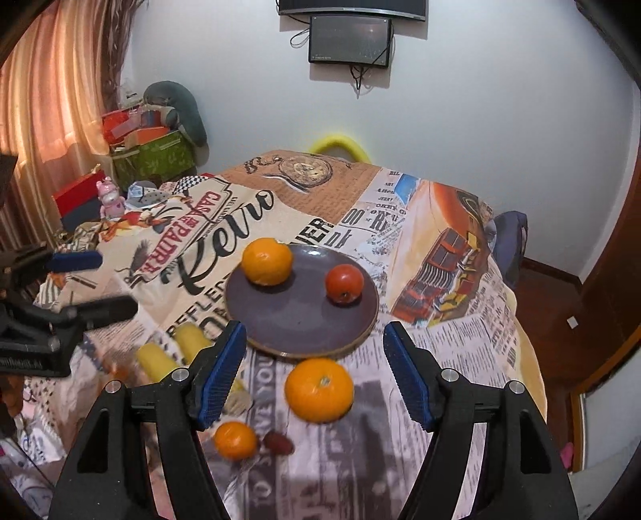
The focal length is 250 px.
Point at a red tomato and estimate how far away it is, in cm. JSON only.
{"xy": [343, 284], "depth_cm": 29.3}
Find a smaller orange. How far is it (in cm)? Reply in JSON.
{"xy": [235, 440], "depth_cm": 15.7}
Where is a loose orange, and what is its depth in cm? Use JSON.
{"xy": [319, 390], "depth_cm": 19.2}
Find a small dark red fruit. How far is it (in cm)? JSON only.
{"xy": [277, 442], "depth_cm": 17.2}
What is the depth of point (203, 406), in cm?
6.1
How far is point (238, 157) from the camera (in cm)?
144.2
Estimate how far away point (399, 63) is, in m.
0.852
